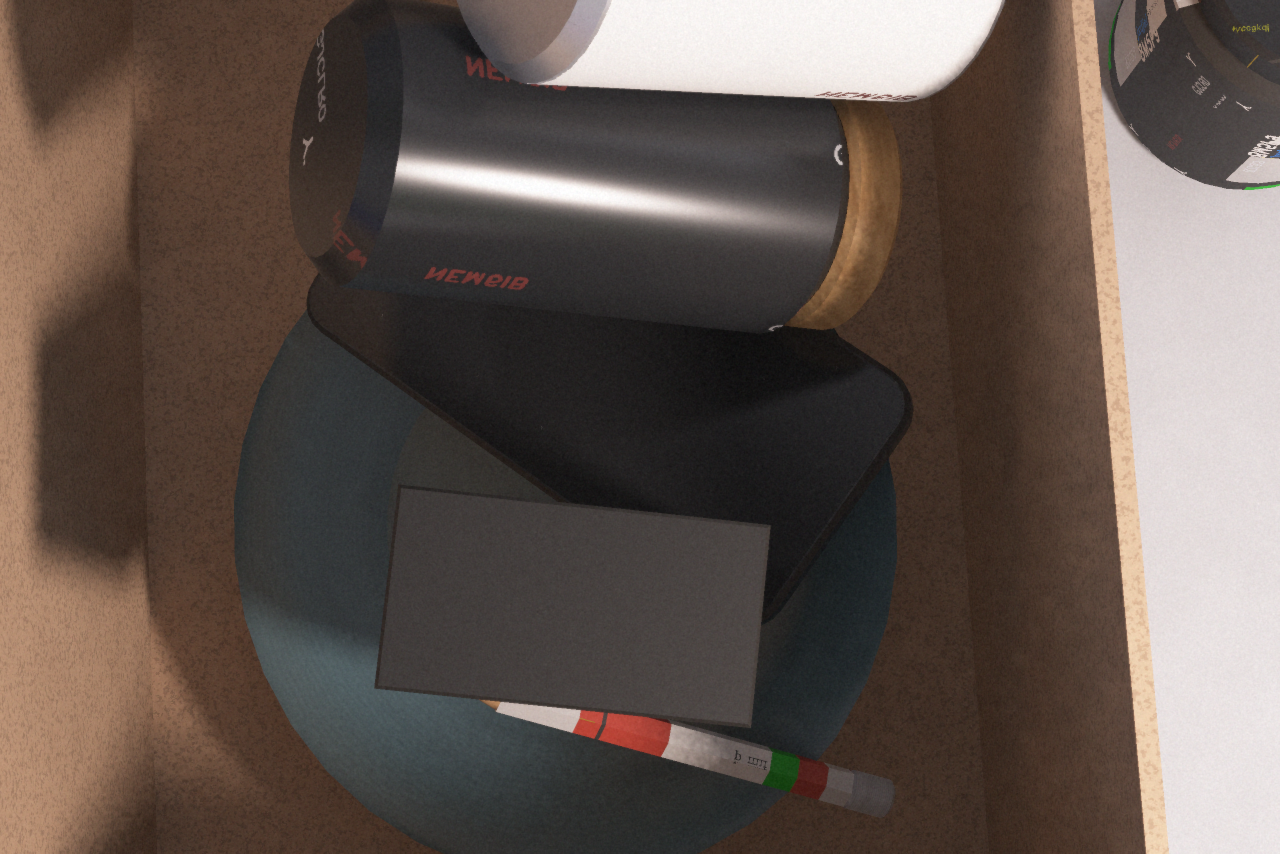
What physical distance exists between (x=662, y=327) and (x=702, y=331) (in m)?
0.01

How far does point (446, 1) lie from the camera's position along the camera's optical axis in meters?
0.71

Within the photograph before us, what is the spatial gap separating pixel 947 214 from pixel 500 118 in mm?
228

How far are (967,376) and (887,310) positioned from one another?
4.5cm

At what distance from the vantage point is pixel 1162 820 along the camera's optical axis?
0.46 m

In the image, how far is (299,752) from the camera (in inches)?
26.59

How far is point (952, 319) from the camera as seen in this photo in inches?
26.85

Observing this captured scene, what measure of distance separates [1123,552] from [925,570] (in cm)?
21.8

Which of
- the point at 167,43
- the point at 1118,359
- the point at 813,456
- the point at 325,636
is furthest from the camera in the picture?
the point at 167,43

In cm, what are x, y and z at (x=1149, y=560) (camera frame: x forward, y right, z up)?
(68.6, 15.7, -4.1)

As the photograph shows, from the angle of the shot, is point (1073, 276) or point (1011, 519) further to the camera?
point (1011, 519)

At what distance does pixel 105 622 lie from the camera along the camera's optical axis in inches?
24.54

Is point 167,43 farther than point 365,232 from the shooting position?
Yes

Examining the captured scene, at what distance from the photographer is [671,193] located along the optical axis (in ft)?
1.67

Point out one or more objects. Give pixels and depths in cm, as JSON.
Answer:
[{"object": "pencil", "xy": [719, 755], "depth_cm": 57.8}, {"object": "jar", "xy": [581, 185], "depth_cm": 49.8}]

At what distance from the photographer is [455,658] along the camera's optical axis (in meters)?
0.48

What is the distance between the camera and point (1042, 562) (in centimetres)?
55.5

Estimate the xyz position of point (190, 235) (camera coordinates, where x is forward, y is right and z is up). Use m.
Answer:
(0.697, -0.141, 0.060)
